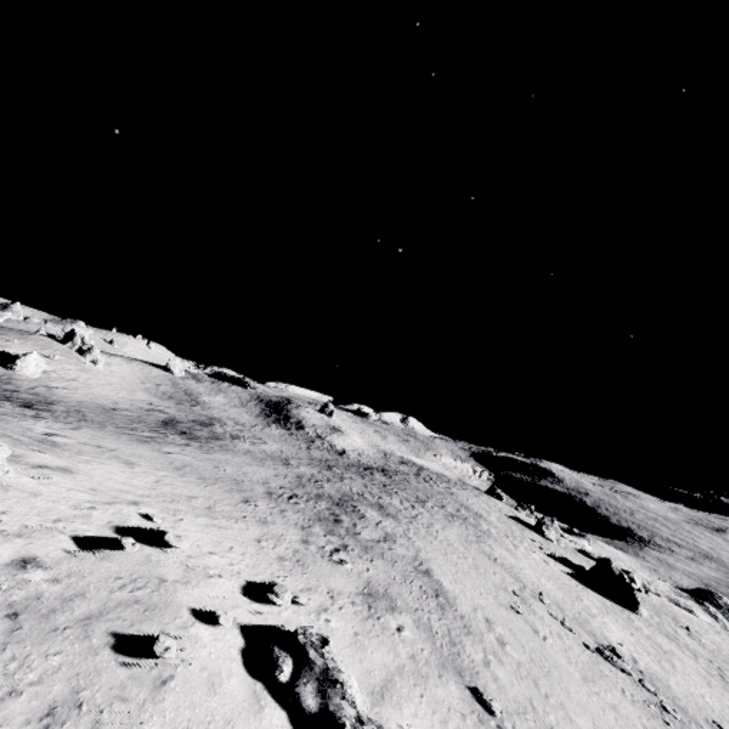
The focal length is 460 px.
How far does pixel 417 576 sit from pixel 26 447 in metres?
18.6

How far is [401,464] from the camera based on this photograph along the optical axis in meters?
75.6

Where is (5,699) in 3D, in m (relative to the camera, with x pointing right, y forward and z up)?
(-5.74, 7.50, -5.35)

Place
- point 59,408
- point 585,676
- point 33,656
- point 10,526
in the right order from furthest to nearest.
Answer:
point 59,408 → point 585,676 → point 10,526 → point 33,656

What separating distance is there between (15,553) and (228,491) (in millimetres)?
15085

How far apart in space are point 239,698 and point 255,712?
42 cm

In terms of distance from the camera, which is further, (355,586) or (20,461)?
(355,586)

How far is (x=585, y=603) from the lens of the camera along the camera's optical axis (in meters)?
35.9

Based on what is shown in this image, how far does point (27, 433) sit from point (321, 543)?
13.9 m

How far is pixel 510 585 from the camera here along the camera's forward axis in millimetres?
30836

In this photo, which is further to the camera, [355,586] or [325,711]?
[355,586]

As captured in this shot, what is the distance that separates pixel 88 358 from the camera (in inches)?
2351

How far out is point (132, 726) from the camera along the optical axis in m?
8.13

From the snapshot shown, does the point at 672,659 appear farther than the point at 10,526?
Yes

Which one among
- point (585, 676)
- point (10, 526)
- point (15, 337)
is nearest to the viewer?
point (10, 526)

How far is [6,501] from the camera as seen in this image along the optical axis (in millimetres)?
11602

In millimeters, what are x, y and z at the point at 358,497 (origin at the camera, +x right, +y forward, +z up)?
(-510, 36943, -10562)

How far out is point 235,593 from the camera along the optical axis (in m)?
13.5

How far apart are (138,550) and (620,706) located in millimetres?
22866

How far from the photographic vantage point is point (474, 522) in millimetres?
44871

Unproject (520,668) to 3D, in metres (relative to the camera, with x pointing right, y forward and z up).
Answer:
(6.52, 20.23, -12.76)

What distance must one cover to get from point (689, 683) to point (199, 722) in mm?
34363

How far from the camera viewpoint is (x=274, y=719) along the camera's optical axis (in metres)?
9.98
